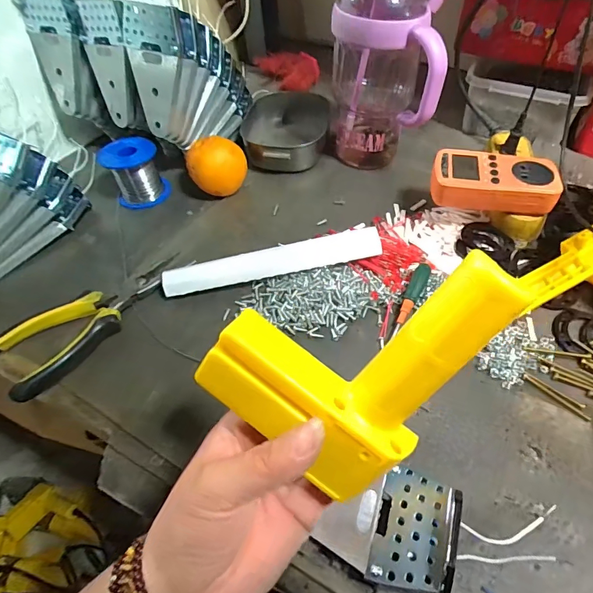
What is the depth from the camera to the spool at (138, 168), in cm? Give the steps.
Edge pixels: (118, 139), (154, 206)
Physical size parallel to the image plane ≈ 9.5 cm
Size in pixels = √((154 - 118)² + (206 - 139)²) = 76 px
Focal length ≈ 400 px
Depth = focal length · physical size / size in pixels = 400 · 9.5 / 76 = 50.0 cm
